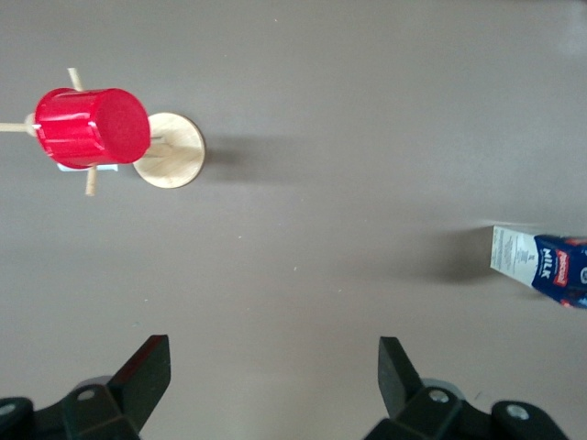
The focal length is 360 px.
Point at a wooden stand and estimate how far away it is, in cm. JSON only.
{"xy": [171, 162], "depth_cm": 59.3}
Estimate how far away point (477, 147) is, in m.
0.571
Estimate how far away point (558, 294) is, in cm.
44.6
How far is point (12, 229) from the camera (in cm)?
63.3
